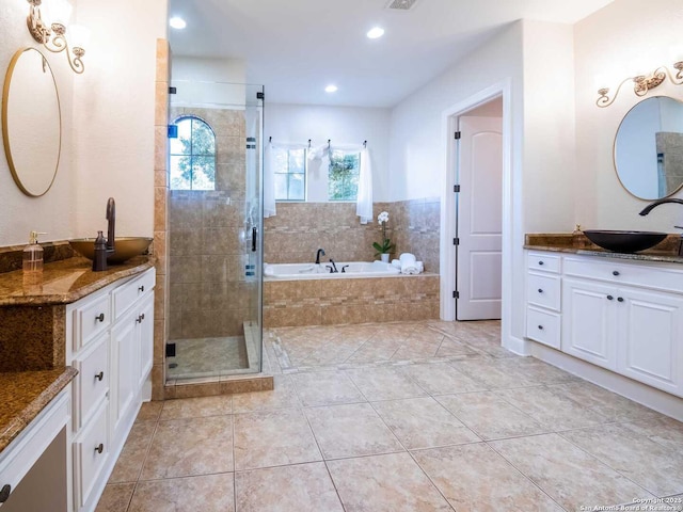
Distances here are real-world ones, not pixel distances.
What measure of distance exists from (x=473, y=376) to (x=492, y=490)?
1327 millimetres

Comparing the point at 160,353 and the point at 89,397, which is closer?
the point at 89,397

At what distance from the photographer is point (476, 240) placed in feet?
15.2

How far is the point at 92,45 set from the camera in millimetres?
2432

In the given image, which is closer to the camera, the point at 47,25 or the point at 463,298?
the point at 47,25

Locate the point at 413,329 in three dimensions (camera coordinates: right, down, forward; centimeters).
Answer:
(75, 76, 425)

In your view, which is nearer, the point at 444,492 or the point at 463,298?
the point at 444,492

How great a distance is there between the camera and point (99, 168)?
246 centimetres

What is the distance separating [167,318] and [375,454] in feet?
5.21

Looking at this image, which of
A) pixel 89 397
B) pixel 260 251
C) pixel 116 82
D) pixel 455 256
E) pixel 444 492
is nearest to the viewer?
pixel 89 397

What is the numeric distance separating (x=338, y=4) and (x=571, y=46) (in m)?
1.98

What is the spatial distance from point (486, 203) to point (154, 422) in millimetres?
3889

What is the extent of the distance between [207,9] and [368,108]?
124 inches

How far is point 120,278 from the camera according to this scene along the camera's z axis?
1.71 meters

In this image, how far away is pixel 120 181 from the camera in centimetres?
249

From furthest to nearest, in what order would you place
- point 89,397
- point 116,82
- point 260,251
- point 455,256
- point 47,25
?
point 455,256 > point 260,251 > point 116,82 > point 47,25 > point 89,397

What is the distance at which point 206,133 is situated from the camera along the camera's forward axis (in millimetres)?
3604

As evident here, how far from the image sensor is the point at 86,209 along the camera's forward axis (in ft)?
8.06

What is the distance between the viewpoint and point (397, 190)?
5.81 metres

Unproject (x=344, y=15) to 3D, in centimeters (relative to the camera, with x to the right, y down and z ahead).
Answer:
(2, -193, 329)

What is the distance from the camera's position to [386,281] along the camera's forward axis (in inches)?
179

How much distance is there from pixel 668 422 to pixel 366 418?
5.44ft

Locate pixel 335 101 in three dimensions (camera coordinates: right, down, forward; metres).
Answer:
(-0.08, -2.13, 5.65)
